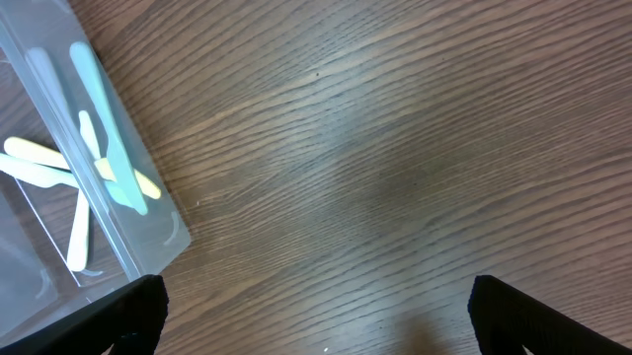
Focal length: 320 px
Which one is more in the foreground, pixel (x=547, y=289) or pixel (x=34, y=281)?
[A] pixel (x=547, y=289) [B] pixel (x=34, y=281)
A

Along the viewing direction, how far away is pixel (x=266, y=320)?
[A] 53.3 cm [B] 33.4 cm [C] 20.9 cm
B

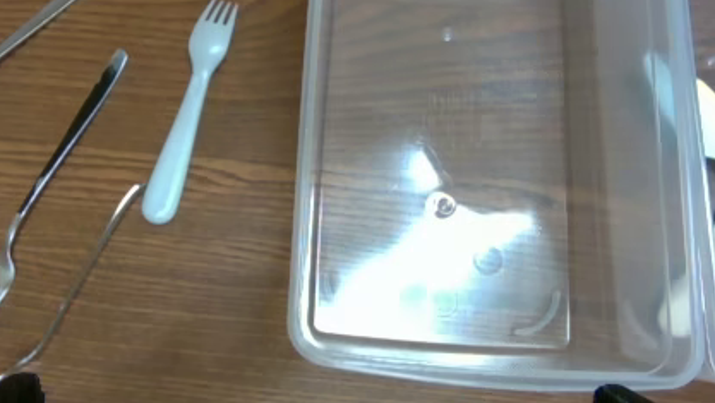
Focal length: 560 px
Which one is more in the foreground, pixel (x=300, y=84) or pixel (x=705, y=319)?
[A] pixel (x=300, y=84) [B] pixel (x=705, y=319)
B

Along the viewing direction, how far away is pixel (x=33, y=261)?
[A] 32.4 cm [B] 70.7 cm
A

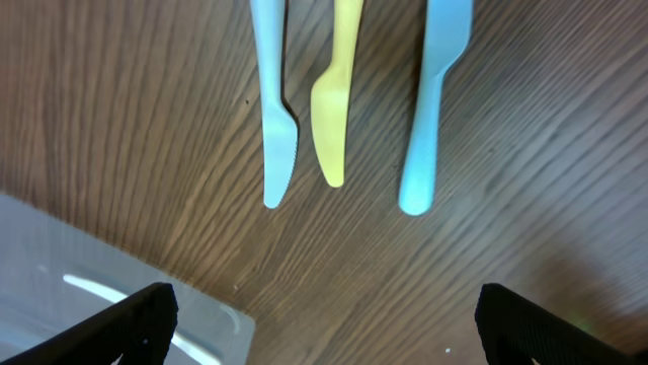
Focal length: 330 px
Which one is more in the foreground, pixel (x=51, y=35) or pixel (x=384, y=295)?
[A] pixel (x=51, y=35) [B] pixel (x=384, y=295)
A

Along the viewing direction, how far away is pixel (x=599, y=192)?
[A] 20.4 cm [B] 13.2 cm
A

